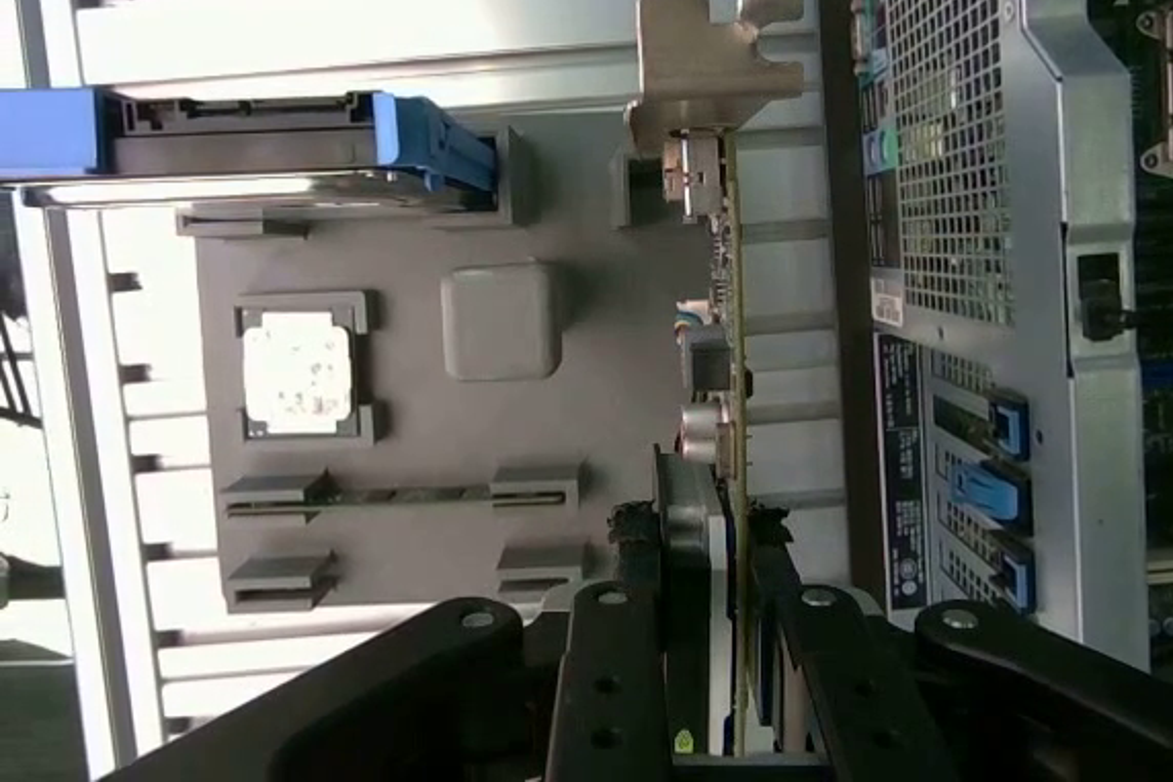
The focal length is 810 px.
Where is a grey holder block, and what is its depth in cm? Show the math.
Position in the image: (267, 581)
Edge pixels: (278, 558), (282, 611)
Size in the image = √((282 - 278)² + (611 - 558)²) = 53 px
Real size ≈ 2.2 cm
Distance from the camera = focal length · real size / size in the image = 810 · 2.2 / 53 = 33.6 cm
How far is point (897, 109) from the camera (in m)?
0.287
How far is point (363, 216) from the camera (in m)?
0.328
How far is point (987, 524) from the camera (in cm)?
23.3
